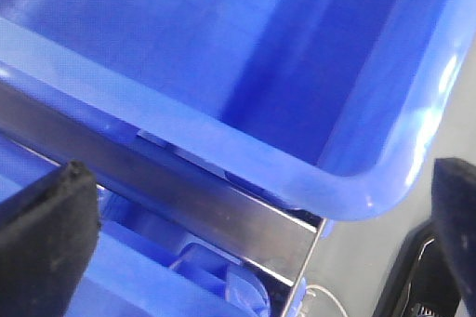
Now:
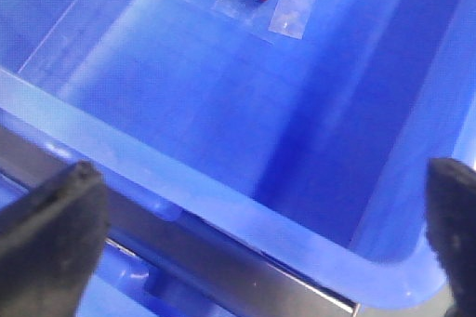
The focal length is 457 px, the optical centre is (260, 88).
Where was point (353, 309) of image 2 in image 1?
[317, 227]
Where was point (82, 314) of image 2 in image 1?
hidden
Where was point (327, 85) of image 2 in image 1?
[294, 10]
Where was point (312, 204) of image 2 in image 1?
[278, 130]
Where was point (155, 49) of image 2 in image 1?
out of view
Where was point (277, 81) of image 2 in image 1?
[242, 6]
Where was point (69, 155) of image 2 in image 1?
[8, 75]
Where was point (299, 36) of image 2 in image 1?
out of view
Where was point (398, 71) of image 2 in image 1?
out of view
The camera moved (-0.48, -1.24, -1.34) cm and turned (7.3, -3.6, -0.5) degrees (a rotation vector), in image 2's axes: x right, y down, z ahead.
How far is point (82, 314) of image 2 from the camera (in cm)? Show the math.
Same point in image 1: hidden, so can't triangulate
Estimated depth ≈ 16.9 cm
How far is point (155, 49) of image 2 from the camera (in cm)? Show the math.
Same point in image 1: out of view, so can't triangulate
Estimated depth ≈ 39.2 cm
